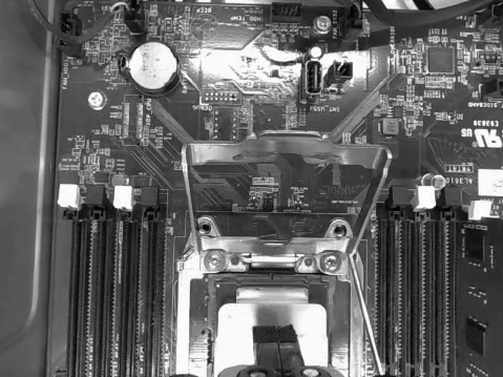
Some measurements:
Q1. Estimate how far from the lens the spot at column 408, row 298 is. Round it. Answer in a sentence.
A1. The depth at the spot at column 408, row 298 is 0.17 m.

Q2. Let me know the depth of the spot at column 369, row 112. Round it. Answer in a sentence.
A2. The distance from the camera to the spot at column 369, row 112 is 0.18 m.

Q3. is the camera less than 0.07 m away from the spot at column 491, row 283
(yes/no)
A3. no

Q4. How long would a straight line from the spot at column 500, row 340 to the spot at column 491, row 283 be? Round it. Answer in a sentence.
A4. The spot at column 491, row 283 lies at a distance from the spot at column 500, row 340 of about 0.02 m.

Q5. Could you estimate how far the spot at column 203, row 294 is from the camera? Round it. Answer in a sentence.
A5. The spot at column 203, row 294 is at a depth of 0.17 m.

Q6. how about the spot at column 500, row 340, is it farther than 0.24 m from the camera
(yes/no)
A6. no

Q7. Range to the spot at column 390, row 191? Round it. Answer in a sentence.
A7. The photo places the spot at column 390, row 191 at a depth of 0.16 m.

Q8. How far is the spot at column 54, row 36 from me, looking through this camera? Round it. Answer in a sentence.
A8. The depth of the spot at column 54, row 36 is 0.15 m.

